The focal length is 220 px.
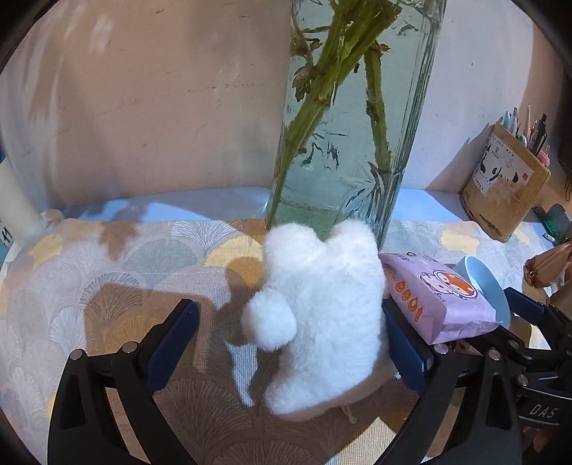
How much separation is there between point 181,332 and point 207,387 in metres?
0.035

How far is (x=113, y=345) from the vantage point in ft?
0.305

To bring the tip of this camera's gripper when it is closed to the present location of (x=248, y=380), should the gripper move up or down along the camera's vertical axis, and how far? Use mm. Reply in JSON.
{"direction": "down", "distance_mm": 39}

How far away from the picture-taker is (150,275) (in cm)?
12.7

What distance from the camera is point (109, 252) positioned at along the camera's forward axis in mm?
132

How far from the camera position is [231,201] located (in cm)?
18.5

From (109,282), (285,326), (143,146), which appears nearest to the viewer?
(285,326)

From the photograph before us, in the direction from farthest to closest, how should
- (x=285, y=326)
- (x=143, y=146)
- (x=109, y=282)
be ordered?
1. (x=143, y=146)
2. (x=109, y=282)
3. (x=285, y=326)

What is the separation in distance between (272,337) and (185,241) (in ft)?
0.342

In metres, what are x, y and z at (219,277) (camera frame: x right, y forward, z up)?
(-0.041, 0.134, -0.025)

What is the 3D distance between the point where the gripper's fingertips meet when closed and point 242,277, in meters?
0.028

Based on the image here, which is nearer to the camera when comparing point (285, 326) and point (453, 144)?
point (285, 326)

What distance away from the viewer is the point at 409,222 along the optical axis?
18.5cm

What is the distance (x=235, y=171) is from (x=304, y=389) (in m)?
0.174

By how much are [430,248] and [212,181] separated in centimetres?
20.7

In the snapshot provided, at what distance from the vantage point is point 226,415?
0.272 ft

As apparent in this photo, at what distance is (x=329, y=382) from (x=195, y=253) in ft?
0.378

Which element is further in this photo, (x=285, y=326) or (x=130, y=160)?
(x=130, y=160)

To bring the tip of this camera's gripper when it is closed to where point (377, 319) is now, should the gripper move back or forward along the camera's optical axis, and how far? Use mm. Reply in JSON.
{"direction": "back", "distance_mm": 46}

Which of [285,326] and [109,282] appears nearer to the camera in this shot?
[285,326]

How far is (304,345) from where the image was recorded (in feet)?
0.260

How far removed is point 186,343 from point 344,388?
3.04 inches

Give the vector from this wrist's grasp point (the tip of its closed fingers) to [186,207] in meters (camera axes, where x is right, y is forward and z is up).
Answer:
(-0.085, 0.046, 0.061)

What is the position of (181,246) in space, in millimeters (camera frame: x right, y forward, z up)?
(-73, 146, -6)

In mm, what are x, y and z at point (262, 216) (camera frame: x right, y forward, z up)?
(-17, 175, 17)

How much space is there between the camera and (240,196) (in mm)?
190

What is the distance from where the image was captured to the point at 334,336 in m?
0.079
